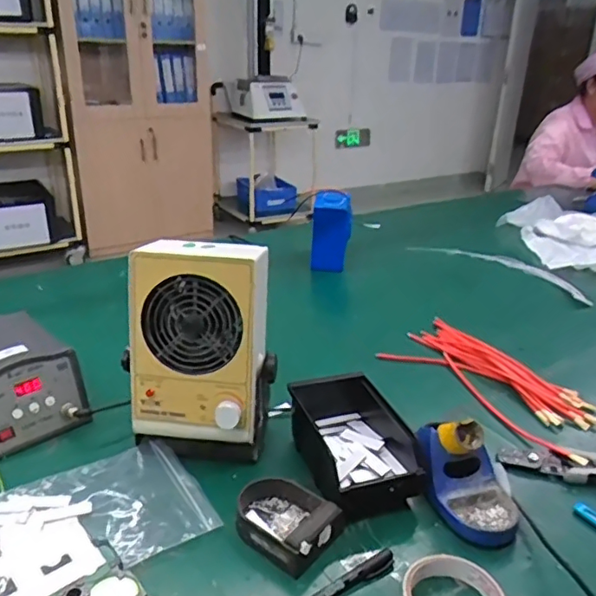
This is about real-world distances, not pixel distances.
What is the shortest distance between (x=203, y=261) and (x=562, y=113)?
1.691m

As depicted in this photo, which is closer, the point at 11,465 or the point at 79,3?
the point at 11,465

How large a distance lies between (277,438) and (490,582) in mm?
293

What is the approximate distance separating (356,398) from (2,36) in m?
2.360

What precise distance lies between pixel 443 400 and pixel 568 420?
0.169 metres

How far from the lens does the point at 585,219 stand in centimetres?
139.2

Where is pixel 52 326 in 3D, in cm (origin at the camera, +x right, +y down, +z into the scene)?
(-47.3, 5.4, 110.4)

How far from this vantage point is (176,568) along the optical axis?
537 millimetres

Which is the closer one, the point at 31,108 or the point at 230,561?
the point at 230,561

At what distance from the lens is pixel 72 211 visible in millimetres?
2727

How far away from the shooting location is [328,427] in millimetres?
711

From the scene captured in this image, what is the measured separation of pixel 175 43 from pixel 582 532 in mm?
2592

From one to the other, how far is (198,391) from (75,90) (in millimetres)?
2250

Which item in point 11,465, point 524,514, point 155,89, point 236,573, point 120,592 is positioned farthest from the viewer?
point 155,89

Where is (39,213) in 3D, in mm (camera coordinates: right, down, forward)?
(-1130, -369, 2507)

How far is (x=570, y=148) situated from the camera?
1.950 m

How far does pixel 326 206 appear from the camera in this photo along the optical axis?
1.140m

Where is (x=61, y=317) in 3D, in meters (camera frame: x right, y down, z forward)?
(-0.456, 0.038, 1.105)

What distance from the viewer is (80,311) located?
1.111 metres

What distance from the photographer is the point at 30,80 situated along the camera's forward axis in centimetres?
245.2

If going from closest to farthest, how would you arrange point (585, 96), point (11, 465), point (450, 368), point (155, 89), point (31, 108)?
point (11, 465) → point (450, 368) → point (585, 96) → point (31, 108) → point (155, 89)

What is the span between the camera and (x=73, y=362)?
72.0 cm

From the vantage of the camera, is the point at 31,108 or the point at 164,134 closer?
the point at 31,108
